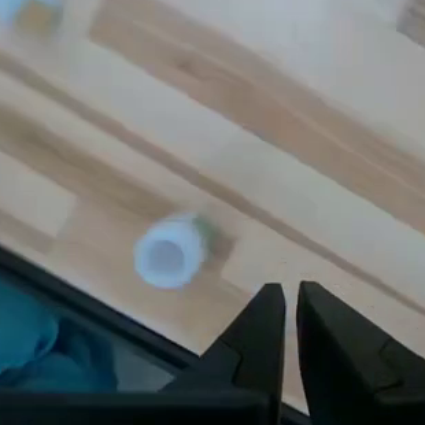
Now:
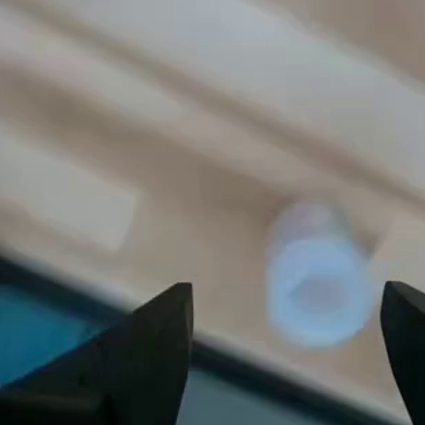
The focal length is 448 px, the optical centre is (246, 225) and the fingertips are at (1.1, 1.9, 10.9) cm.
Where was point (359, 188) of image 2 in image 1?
[226, 205]
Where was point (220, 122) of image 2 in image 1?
[134, 154]
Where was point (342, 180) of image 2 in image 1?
[215, 198]
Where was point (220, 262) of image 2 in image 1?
[123, 248]
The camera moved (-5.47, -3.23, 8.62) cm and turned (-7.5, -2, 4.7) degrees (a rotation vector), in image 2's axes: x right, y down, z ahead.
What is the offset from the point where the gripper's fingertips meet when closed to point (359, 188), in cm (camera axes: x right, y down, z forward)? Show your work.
Same point in image 1: (226, 205)
Lens distortion: small
Corrected for the turn = (226, 205) rotated by (7.5, 2, -4.7) degrees = (237, 147)
Shift in x = 237 − 359 = -122 px
Pixels from centre = 237 − 246 = -9 px
Depth = (focal length × move right − pixels from centre × move ahead) / shift = (448 × (-5.47) − (-9) × 8.62) / (-122) = (-2450.56 − (-77.58)) / (-122) = -2372.98 / (-122) = 19.5 cm
Right of the camera = (x − centre x) × depth / focal length = (359 − 246) × 19.5 / 448 = 4.9 cm
Down from the camera = (y − centre y) × depth / focal length = (188 − 225) × 19.5 / 448 = -1.6 cm
Offset = (right, down, depth) − fingertips = (4.9, -1.6, 19.5) − (1.1, 1.9, 10.9) = (3.8, -3.5, 8.6) cm
Would closing now pinch that exact spot? no
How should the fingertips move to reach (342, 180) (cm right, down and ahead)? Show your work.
Same point in image 1: (215, 198)
Lens distortion: small
Corrected for the turn = (215, 198) rotated by (7.5, 2, -4.7) degrees = (226, 141)
Shift in x = 226 − 342 = -116 px
Pixels from centre = 226 − 246 = -20 px
Depth = (focal length × move right − pixels from centre × move ahead) / shift = (448 × (-5.47) − (-20) × 8.62) / (-116) = (-2450.56 − (-172.4)) / (-116) = -2278.16 / (-116) = 19.6 cm
Right of the camera = (x − centre x) × depth / focal length = (342 − 246) × 19.6 / 448 = 4.2 cm
Down from the camera = (y − centre y) × depth / focal length = (180 − 225) × 19.6 / 448 = -2.0 cm
Offset = (right, down, depth) − fingertips = (4.2, -2.0, 19.6) − (1.1, 1.9, 10.9) = (3.1, -3.9, 8.7) cm
Would closing now pinch that exact spot? no
